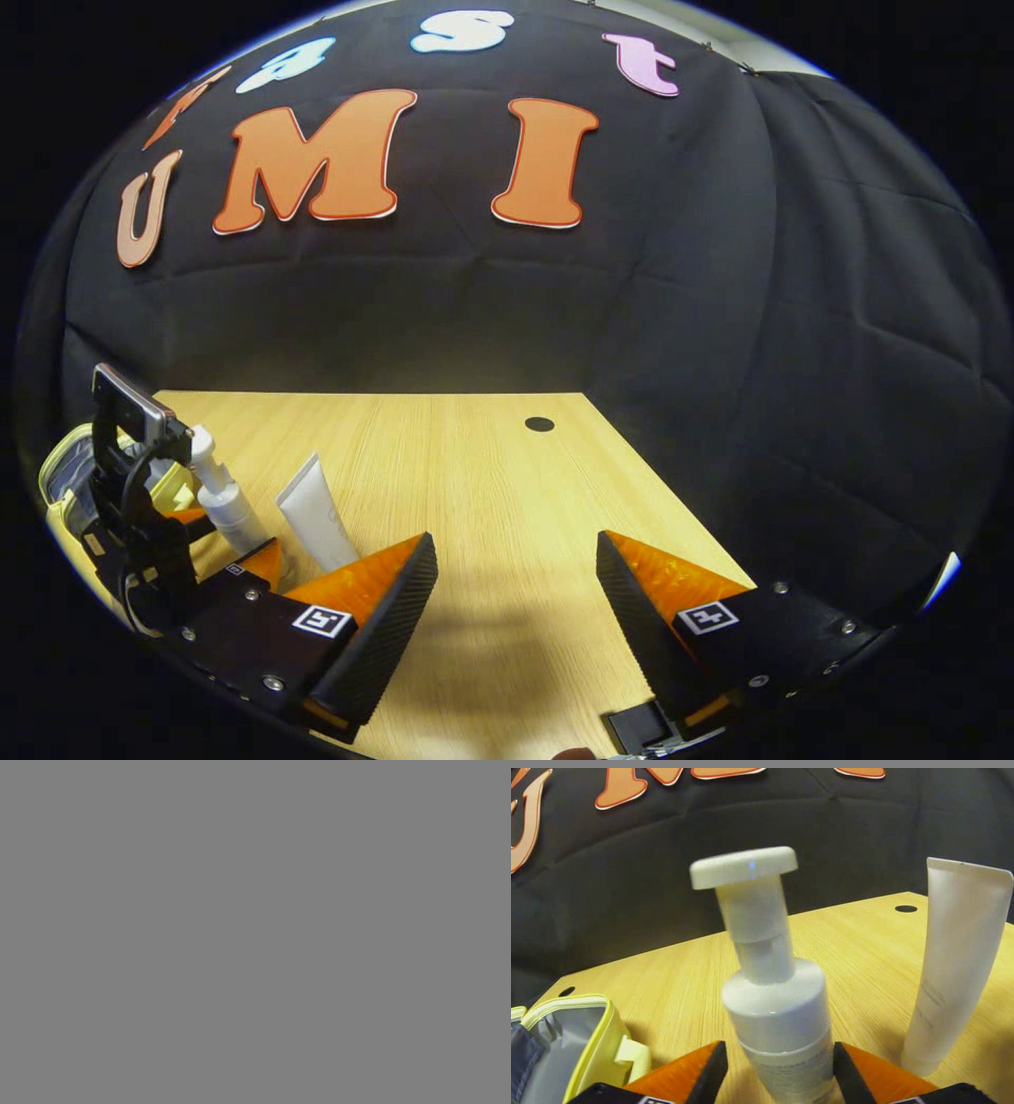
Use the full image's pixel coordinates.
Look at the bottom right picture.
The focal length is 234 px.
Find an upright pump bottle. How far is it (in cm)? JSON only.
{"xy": [779, 1005], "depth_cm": 8.9}
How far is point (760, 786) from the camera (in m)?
0.386
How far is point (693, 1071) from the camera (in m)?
0.101
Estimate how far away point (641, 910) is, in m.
0.457
